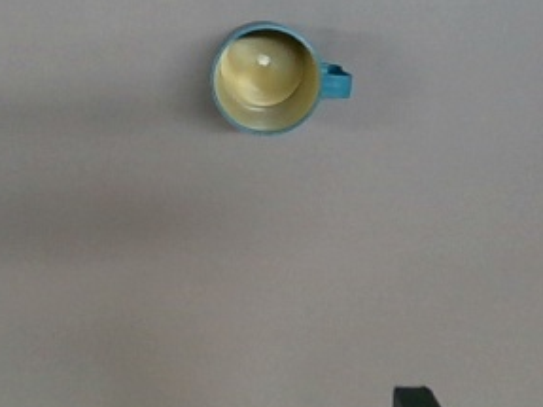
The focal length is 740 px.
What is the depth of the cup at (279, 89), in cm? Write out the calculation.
Actual span ≈ 9.9 cm
Edge pixels: (224, 43), (310, 115)
Span in the image = sqrt((310 - 224)^2 + (115 - 43)^2) = 112 px
Distance = focal length * actual span / span in the image = 740 * 9.9 / 112 = 65.4 cm
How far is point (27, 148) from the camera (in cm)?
65.5
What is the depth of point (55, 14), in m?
0.628
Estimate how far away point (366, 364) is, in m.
0.690
